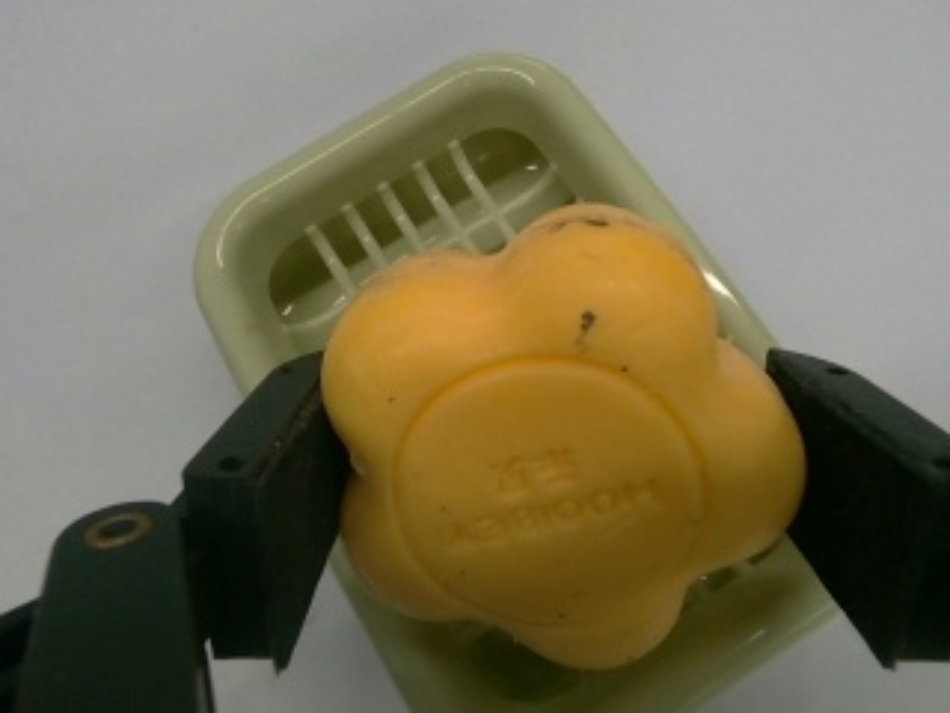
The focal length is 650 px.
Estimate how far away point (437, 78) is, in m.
0.127
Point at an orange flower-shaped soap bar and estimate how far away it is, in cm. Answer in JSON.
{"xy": [568, 432], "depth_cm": 6.8}
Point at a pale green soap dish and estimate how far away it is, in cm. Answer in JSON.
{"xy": [488, 147], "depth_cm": 13.8}
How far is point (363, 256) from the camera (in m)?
0.139
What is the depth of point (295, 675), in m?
0.133
